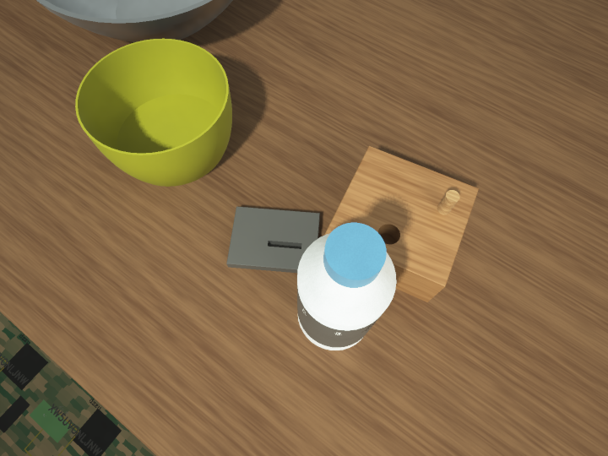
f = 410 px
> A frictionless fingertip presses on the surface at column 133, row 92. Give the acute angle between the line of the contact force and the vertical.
approx. 77 degrees
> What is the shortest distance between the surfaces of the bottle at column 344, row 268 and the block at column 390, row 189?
approx. 1 cm
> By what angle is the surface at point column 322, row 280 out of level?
approx. 59 degrees
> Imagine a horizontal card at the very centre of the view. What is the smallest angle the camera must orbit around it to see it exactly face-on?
approx. 25 degrees
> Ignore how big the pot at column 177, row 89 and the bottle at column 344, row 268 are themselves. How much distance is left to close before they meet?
approx. 13 cm
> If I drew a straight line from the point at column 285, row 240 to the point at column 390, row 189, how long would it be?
approx. 9 cm
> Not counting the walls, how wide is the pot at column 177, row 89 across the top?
approx. 12 cm
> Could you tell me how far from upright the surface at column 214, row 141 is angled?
approx. 3 degrees
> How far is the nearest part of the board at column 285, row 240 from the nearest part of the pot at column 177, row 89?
approx. 4 cm
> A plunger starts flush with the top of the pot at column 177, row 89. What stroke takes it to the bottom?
approx. 6 cm
